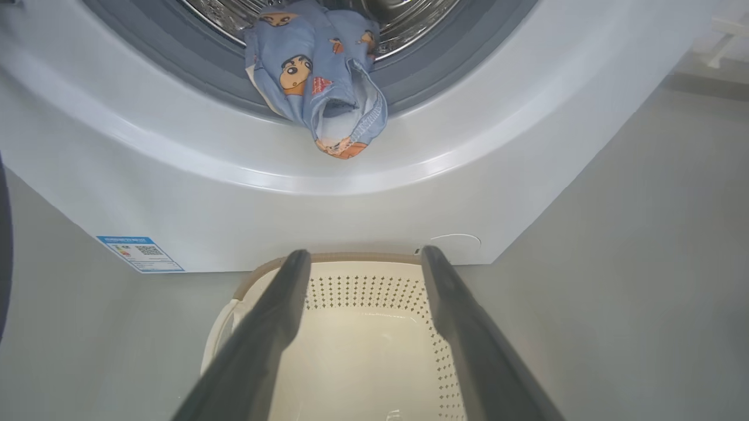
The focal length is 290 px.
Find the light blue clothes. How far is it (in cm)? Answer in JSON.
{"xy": [319, 76], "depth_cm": 20.4}
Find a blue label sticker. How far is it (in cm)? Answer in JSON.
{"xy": [140, 255], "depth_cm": 39.2}
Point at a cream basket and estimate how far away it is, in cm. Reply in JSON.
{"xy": [363, 351], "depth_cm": 44.2}
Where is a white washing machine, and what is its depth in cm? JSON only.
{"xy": [363, 217], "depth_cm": 36.2}
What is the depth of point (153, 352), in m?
0.407
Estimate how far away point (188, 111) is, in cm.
24.2
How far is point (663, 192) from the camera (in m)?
0.727
